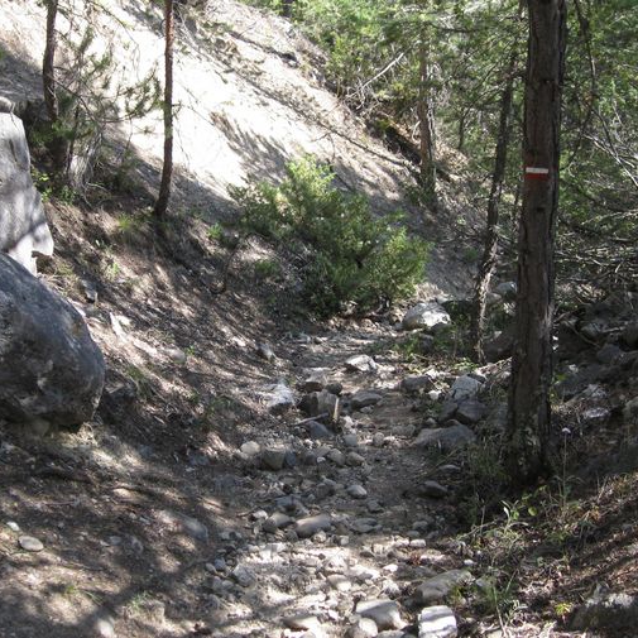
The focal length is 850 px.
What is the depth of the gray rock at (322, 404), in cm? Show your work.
Endpoints: (300, 406), (339, 406)
True span ≈ 35.0 cm
Span in pixels = 339 − 300 = 39 px
Distance = focal length × true span / span in pixels = 850 × 35.0 / 39 = 762.8 cm
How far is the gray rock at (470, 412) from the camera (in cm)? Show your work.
Endpoints: (452, 412), (485, 412)
True span ≈ 27.8 cm
Span in pixels = 485 − 452 = 33 px
Distance = focal length × true span / span in pixels = 850 × 27.8 / 33 = 716.1 cm
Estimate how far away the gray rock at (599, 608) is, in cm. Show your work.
Endpoints: (572, 616), (635, 609)
True span ≈ 28.7 cm
Span in pixels = √((635 − 572)² + (616 − 609)²) = 63 px
Distance = focal length × true span / span in pixels = 850 × 28.7 / 63 = 387.2 cm
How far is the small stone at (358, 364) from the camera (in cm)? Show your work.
Endpoints: (343, 363), (377, 364)
True span ≈ 36.2 cm
Span in pixels = √((377 − 343)² + (364 − 363)²) = 34 px
Distance = focal length × true span / span in pixels = 850 × 36.2 / 34 = 905.0 cm
